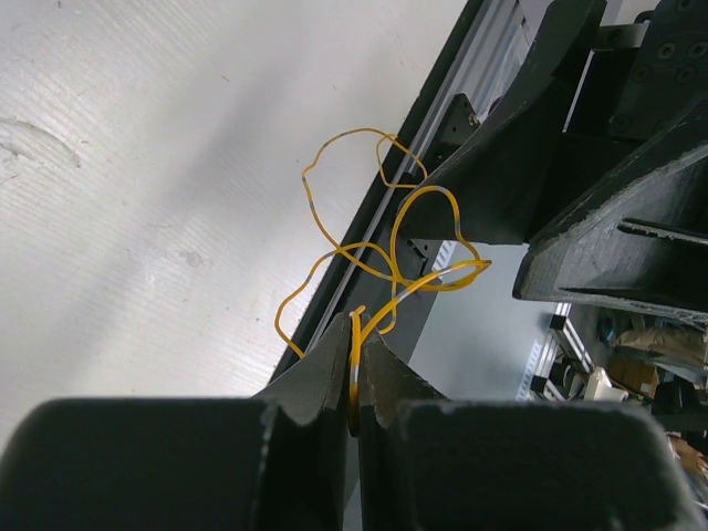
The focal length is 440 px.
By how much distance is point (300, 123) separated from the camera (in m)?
0.36

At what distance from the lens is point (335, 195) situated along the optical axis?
15.84 inches

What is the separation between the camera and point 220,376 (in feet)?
1.11

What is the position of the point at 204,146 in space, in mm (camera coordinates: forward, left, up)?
(307, 109, 89)

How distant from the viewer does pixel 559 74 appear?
0.17 meters

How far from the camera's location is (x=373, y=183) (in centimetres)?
43.7

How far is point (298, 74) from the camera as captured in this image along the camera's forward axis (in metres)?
0.36

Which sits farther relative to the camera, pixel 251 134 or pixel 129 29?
pixel 251 134

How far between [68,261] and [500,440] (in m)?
0.29

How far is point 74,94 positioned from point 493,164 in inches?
9.40

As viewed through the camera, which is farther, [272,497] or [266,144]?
[266,144]

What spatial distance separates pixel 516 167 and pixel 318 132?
9.33 inches

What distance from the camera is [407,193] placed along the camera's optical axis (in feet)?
1.54

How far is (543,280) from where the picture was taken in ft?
0.40

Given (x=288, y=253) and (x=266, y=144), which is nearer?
(x=266, y=144)

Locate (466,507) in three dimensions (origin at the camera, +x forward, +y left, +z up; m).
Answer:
(0.029, -0.007, -0.016)

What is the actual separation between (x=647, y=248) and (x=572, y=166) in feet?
0.19

